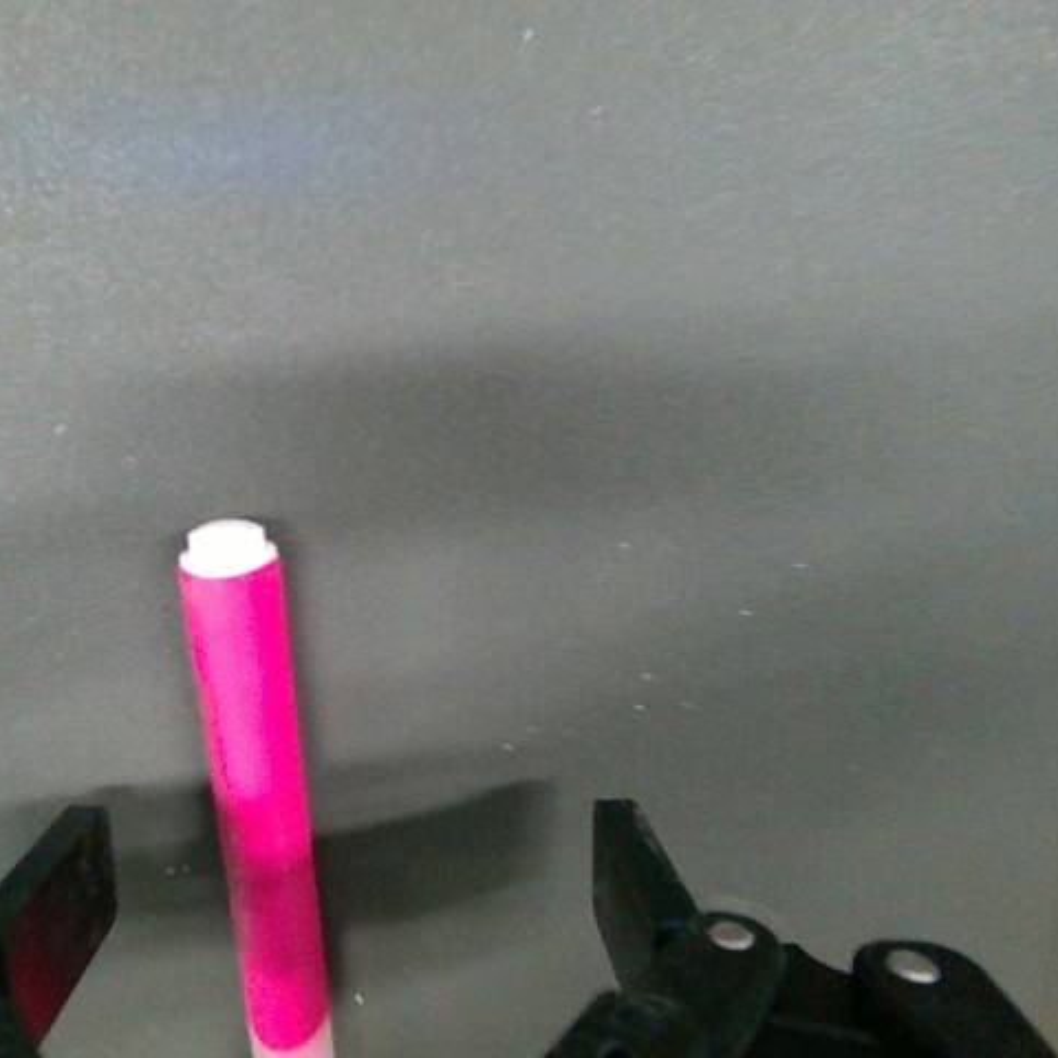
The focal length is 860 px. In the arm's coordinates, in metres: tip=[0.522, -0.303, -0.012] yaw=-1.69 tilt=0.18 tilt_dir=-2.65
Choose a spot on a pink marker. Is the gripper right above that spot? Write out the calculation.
Pink marker: pixel (230, 567)
Going straight down, the gripper lands at: (356, 861)
Error right in the picture: about -0.019 m
Error up in the picture: about 0.063 m
Picture right, in the arm's axes = (cos(yaw), sin(yaw)) = (cos(-1.69), sin(-1.69)) = (-0.119, -0.993)
Picture up, in the arm's axes = (-sin(yaw), cos(yaw)) = (0.993, -0.119)
Move = error right * picture right + error up * picture up = -0.019 * (-0.119, -0.993) + 0.063 * (0.993, -0.119) = (0.065, 0.011) m
Target = tip + move = (0.522, -0.303) + (0.065, 0.011) = (0.587, -0.292) m
Length of the move = sqrt(0.065^2 + 0.011^2) = 0.066 m
Lined up (within 0.02 m)? 0.066 >= 0.02, so no
